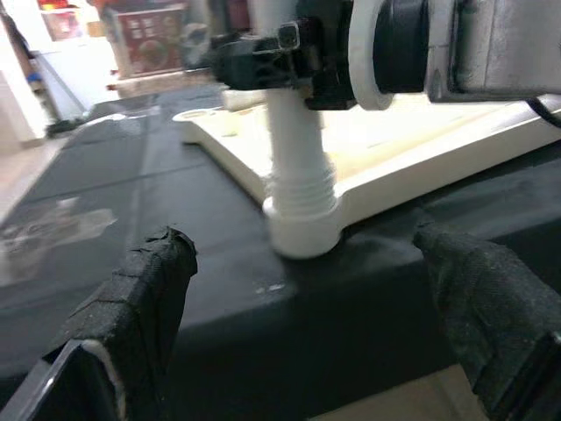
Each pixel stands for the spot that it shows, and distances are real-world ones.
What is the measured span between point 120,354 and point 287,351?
0.541ft

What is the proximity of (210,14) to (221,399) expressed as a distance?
126.0 centimetres

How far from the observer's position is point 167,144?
52.4 centimetres

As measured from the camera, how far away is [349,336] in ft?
0.719

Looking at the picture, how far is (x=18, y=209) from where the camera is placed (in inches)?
15.10

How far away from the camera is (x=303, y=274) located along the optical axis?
9.13 inches

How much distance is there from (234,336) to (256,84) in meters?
0.141

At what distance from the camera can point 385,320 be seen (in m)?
0.222

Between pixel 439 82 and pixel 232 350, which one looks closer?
pixel 439 82

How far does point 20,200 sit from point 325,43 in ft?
1.338

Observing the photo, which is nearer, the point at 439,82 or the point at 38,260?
the point at 439,82

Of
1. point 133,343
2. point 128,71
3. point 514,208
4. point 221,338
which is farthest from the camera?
point 128,71

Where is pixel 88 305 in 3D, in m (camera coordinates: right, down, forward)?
(-0.036, 0.018, 0.066)

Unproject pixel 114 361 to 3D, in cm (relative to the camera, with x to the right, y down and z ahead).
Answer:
(-2.9, 2.6, 6.0)

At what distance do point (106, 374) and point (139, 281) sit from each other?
0.018 meters

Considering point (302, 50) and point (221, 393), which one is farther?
point (221, 393)

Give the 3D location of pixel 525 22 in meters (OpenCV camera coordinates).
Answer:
(0.076, -0.059, 0.110)

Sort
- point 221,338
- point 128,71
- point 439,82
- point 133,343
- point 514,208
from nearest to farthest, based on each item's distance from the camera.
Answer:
point 133,343 < point 439,82 < point 221,338 < point 514,208 < point 128,71

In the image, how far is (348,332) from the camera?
0.716ft

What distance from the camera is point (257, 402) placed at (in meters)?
0.220

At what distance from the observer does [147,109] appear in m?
0.736

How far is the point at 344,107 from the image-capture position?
0.177 m

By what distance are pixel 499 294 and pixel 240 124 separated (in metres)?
0.438
